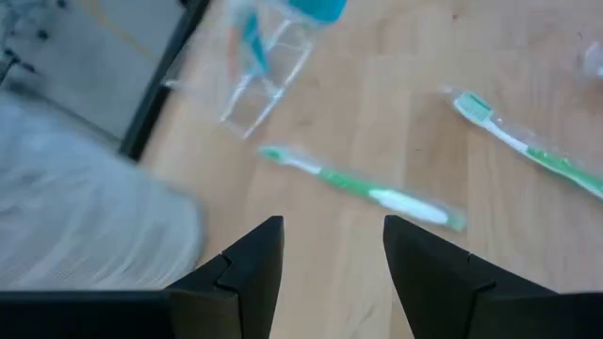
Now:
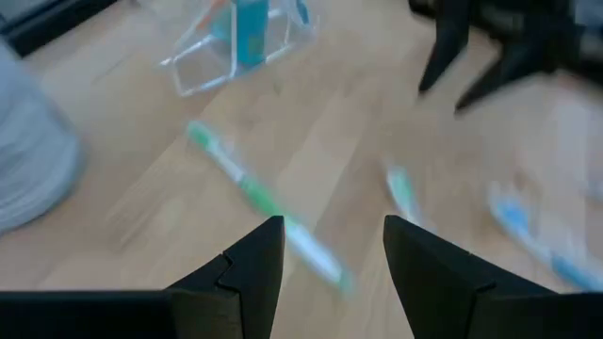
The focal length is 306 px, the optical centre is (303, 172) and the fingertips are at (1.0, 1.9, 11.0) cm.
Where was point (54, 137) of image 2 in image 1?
[174, 205]
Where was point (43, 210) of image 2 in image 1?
[192, 266]
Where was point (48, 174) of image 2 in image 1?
[185, 236]
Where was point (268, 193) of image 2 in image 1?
[347, 174]
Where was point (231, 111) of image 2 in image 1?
[287, 123]
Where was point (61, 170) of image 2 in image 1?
[191, 227]
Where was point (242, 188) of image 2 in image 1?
[324, 178]
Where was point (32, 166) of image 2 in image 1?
[171, 236]
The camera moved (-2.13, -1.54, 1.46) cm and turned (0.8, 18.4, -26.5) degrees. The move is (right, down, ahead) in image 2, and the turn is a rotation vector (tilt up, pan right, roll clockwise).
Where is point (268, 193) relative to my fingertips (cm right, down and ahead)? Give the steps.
Match in image 1: (347, 174)
Lens distortion: small
Without the rotation = (347, 174) rotated by (-0.8, -18.4, 26.5) degrees = (245, 175)
Disparity in x = 245 - 268 = -23 px
Pixels from centre = 245 - 303 = -58 px
Depth = (focal length * move right - pixels from centre * move ahead) / disparity = (306 * (-2.13) - (-58) * 1.46) / (-23) = (-651.78 - (-84.68)) / (-23) = -567.1 / (-23) = 24.7 cm
Right of the camera = (x - centre x) * depth / focal length = (268 - 303) * 24.7 / 306 = -2.8 cm
Down from the camera = (y - centre y) * depth / focal length = (193 - 172) * 24.7 / 306 = 1.7 cm
From the fingertips = (right, down, depth) - fingertips = (-2.8, 1.7, 24.7) - (1.0, 1.9, 11.0) = (-3.8, -0.2, 13.7) cm
Between the fingers? no
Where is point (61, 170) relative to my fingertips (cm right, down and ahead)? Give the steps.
Match in image 1: (191, 227)
Lens distortion: small, but the point shifts too little to triangulate reliably
Estimated depth ~ 20.9 cm
Right of the camera ~ -16.8 cm
Down from the camera ~ -0.1 cm
From the fingertips = (right, down, depth) - fingertips = (-16.8, -0.1, 20.9) - (1.0, 1.9, 11.0) = (-17.8, -2.0, 9.9) cm
Between the fingers? no
